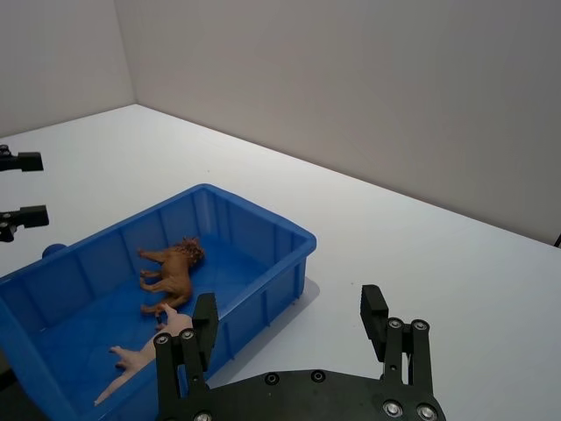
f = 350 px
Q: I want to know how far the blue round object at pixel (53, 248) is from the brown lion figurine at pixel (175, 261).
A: 13.4cm
